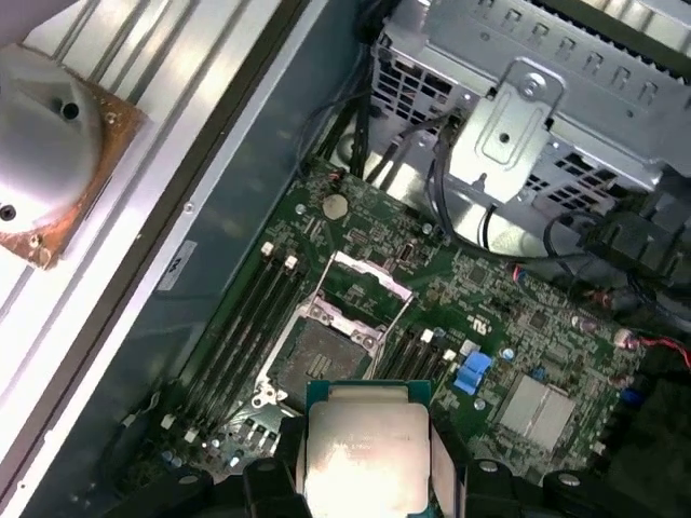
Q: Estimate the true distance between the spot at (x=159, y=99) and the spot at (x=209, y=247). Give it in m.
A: 0.193 m
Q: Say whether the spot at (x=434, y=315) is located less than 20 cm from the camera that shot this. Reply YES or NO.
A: NO
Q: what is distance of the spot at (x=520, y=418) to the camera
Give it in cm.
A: 31.5 cm
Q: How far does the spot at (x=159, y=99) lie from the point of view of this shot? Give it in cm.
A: 36.7 cm
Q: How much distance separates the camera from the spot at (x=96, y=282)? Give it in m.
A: 0.355 m
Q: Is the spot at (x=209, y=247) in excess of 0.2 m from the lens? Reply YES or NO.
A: YES
